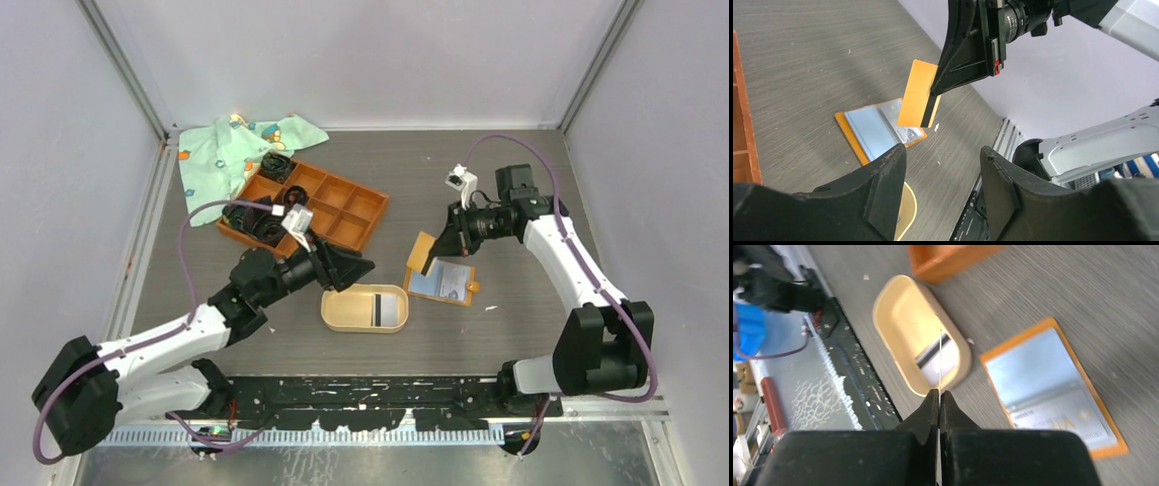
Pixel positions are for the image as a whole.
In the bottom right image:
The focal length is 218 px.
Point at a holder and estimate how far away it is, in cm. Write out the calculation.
Pixel: (904, 315)
Edge pixels: (891, 354), (946, 314)
Span in the image = √((946 - 891)² + (354 - 314)²) = 68 px
True span ≈ 10.7 cm
Distance from the camera = focal length · true span / span in the image = 218 · 10.7 / 68 = 34.3 cm
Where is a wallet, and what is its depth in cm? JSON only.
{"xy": [1034, 365], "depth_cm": 25.3}
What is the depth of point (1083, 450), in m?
0.032
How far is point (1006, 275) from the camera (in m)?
0.279
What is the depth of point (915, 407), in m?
0.375
